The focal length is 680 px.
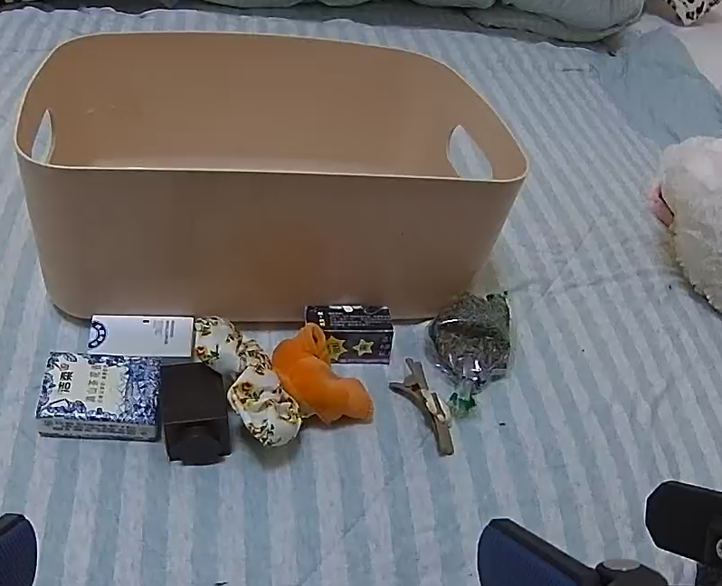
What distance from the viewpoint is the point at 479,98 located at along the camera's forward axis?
457 millimetres

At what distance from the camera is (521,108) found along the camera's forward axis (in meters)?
0.708

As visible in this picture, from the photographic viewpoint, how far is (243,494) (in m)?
0.316

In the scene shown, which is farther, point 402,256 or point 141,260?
point 402,256

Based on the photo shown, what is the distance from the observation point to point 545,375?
415mm

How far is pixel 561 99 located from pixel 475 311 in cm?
45.7

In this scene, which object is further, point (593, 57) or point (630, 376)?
point (593, 57)

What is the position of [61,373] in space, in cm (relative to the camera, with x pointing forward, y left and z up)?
(32.4, 15.5, -4.1)

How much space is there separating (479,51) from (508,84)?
0.091 meters

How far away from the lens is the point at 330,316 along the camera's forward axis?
15.25 inches

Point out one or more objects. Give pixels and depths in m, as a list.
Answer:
- green packet (474, 343): 0.400 m
- blue-white box (99, 397): 0.319 m
- dark star-printed box (347, 334): 0.381 m
- beige bin (269, 223): 0.347 m
- floral scrunchie (260, 386): 0.322 m
- hair clip (429, 401): 0.370 m

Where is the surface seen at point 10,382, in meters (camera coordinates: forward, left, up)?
(0.335, 0.193, -0.047)

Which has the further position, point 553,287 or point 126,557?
point 553,287

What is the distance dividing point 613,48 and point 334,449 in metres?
0.859

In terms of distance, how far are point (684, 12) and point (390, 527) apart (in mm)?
940

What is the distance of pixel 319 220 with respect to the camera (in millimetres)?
352

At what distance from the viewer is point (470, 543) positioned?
0.320 metres

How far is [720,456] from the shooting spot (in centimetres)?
39.4
